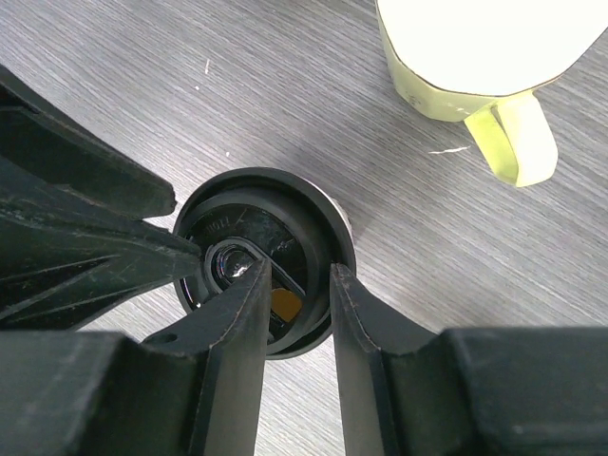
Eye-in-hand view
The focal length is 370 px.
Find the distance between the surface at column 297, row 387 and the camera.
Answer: Approx. 29.5 centimetres.
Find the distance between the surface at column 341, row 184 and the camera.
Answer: Approx. 26.7 centimetres.
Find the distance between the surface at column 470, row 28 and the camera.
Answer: Approx. 13.7 centimetres.
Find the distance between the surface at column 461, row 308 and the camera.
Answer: Approx. 25.8 centimetres.
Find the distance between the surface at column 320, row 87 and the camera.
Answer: Approx. 26.2 centimetres.
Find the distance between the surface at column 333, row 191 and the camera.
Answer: Approx. 26.9 centimetres.
